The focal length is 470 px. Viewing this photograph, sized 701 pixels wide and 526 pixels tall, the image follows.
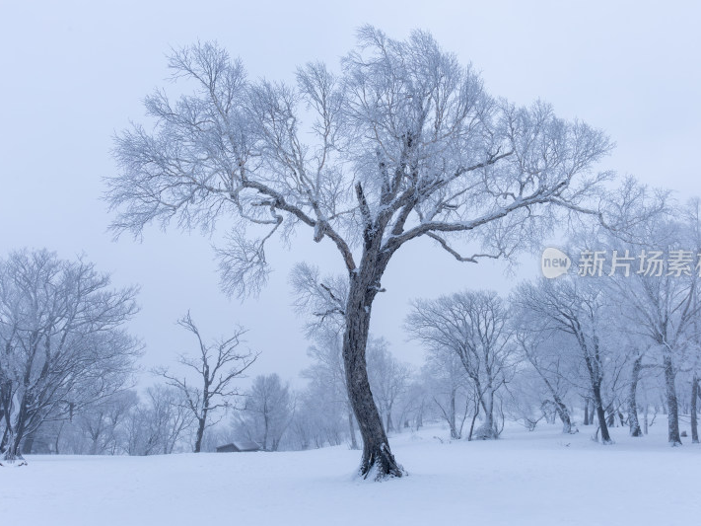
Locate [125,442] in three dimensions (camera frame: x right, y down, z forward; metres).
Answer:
(-27.16, 21.72, 57.93)

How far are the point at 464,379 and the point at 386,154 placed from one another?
2944cm

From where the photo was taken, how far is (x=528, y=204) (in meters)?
11.1

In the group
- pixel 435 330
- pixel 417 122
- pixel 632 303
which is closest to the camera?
pixel 417 122

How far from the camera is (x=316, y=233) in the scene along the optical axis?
10.1 metres

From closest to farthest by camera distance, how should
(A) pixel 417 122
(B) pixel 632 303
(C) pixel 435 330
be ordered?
(A) pixel 417 122, (B) pixel 632 303, (C) pixel 435 330

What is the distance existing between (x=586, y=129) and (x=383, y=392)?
121 feet

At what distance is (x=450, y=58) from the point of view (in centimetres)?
978

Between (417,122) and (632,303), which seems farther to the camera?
(632,303)

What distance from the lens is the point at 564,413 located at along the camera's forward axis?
30.3m

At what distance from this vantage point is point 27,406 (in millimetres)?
19616

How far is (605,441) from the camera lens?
962 inches

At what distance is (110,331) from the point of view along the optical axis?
24.0m

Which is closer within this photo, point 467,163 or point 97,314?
point 467,163

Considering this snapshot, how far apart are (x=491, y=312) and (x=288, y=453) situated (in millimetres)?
16099

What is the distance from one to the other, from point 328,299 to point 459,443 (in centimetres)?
2016

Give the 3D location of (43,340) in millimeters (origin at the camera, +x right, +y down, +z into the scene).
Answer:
(-16061, 4085, 25247)

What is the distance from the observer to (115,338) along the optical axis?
2406 cm

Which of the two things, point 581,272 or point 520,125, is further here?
point 581,272

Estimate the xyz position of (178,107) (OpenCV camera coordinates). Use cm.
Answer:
(-371, -338, 1035)

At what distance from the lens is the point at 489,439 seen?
3039 cm

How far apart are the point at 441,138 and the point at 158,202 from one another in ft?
20.6

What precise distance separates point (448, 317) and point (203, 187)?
2368 cm
